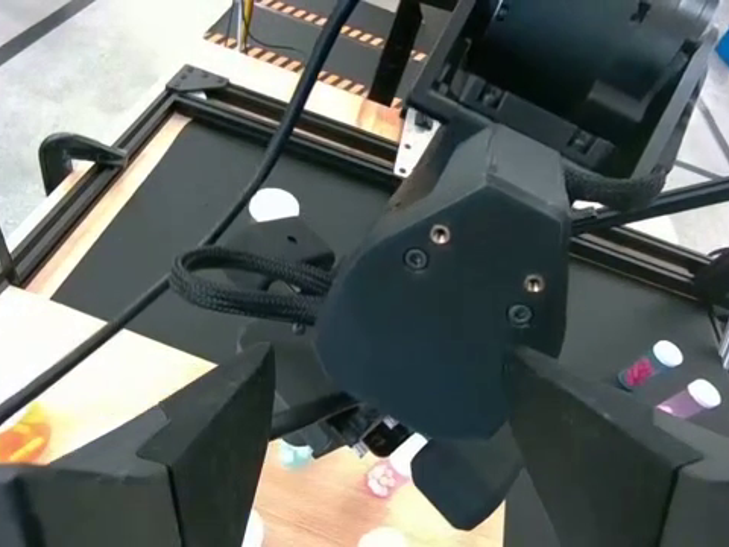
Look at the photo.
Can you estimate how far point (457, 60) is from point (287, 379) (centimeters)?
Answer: Around 12.2cm, point to point.
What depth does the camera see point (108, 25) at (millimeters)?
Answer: About 2086mm from the camera.
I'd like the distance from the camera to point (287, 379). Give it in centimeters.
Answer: Somewhere near 17.9cm.
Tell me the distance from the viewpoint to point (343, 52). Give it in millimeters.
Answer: Depth: 2419mm.
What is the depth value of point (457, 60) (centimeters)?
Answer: That's 15.5cm.
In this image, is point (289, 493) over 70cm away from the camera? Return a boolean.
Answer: False
